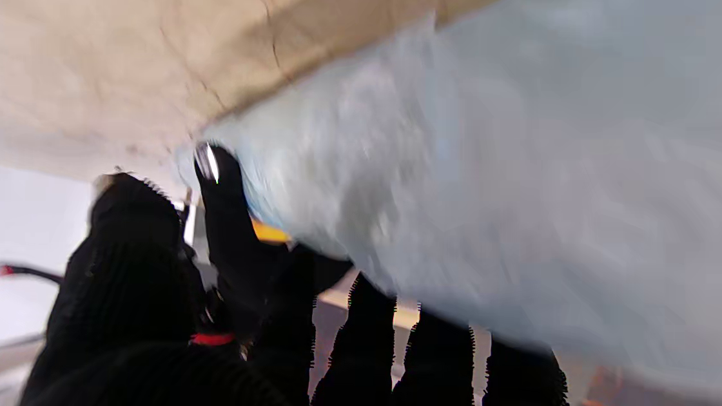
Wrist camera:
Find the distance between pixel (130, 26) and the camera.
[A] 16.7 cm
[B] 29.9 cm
A
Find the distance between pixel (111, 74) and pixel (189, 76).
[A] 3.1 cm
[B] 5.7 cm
B
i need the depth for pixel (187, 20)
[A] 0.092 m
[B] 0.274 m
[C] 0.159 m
C
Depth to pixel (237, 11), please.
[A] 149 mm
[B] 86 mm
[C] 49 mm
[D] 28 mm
A
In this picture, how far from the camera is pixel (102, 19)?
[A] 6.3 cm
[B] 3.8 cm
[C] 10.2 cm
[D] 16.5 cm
D
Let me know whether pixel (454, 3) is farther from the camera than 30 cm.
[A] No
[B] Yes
A
